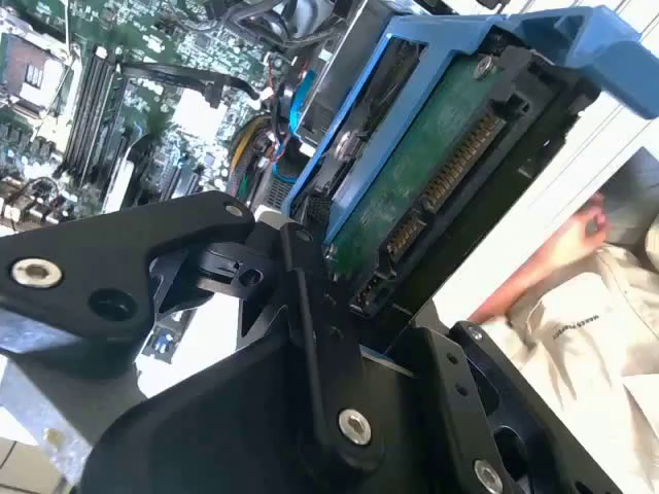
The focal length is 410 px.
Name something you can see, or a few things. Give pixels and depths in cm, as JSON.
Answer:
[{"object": "green circuit board", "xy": [421, 175], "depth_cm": 10.9}]

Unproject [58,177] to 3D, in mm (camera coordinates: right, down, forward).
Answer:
(-295, -75, 441)

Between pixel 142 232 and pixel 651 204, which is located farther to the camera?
pixel 651 204

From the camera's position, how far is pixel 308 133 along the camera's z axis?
1.005ft

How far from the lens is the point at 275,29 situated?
1.276ft

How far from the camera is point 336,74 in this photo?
0.28 m

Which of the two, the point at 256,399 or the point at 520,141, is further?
the point at 520,141

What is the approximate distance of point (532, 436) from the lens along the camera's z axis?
0.09 m

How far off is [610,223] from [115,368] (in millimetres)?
824

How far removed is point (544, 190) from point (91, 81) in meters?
0.52

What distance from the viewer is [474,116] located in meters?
0.10

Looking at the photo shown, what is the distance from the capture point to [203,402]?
62mm

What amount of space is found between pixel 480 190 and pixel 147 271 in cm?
7.4

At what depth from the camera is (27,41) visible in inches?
15.07

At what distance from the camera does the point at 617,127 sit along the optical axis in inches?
17.75

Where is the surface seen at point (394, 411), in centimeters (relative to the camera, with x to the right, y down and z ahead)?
(1.4, 3.3, 8.2)

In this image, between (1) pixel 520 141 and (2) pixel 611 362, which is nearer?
(1) pixel 520 141

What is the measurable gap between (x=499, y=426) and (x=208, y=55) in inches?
16.08
